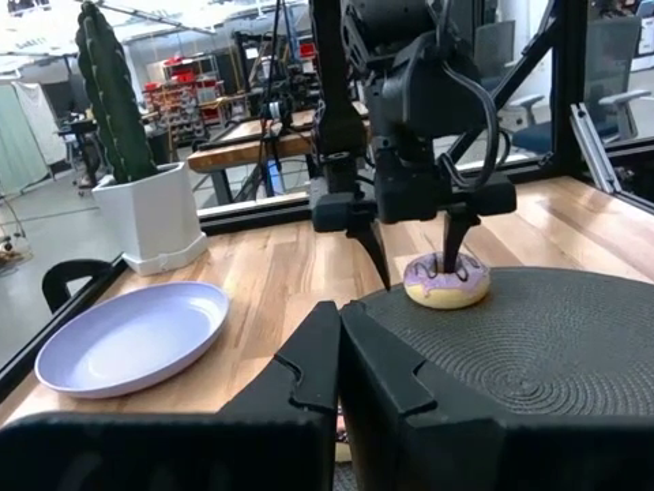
(1) the spot at (341,334) or the spot at (59,119) nearer to camera
Use a full sentence.
Solution: Of the spot at (341,334) and the spot at (59,119), the camera is closer to the spot at (341,334).
(2) the spot at (173,62) or the spot at (397,146) nearer to camera
Use a full sentence.
Solution: Of the spot at (173,62) and the spot at (397,146), the camera is closer to the spot at (397,146).
(3) the spot at (650,408) or the spot at (476,358) nearer to camera
Use a full sentence.
Solution: Of the spot at (650,408) and the spot at (476,358), the camera is closer to the spot at (650,408).
